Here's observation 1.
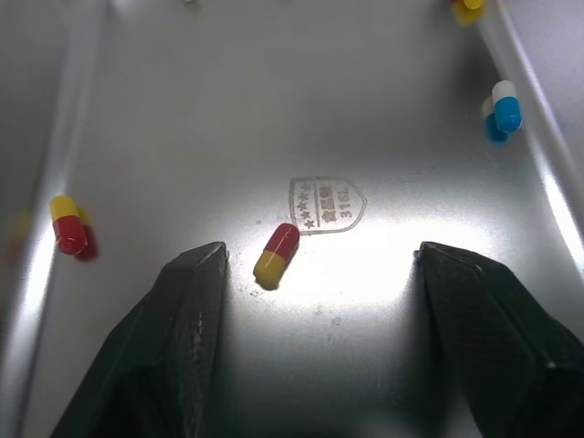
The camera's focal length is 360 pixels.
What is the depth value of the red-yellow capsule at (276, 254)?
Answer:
10.2 centimeters
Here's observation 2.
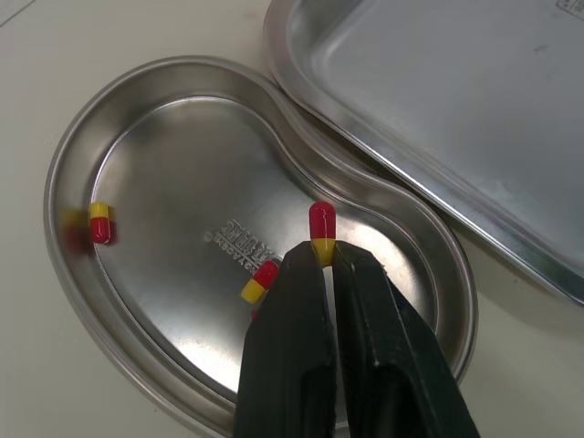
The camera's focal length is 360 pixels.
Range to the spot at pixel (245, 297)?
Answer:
14.4 centimeters
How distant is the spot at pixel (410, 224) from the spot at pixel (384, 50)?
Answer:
10.1 centimeters
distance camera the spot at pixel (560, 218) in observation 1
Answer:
10.7 centimeters
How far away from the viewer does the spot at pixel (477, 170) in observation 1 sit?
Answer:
11.6 centimeters
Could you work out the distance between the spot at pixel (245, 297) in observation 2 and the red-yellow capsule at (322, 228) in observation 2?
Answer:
5.5 centimeters
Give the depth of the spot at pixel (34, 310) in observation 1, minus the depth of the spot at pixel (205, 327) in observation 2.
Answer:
-4.4 centimeters
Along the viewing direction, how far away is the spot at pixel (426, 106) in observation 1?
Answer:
12.8 centimeters
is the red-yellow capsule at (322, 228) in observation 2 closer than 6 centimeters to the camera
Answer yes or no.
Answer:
no
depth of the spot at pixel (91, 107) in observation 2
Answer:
15.4 centimeters
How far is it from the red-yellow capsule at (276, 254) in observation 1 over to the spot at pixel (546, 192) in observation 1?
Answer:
8.5 centimeters
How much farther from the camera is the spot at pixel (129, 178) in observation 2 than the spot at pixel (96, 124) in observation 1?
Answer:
3.6 centimeters
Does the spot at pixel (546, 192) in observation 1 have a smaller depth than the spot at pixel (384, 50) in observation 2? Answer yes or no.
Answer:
yes
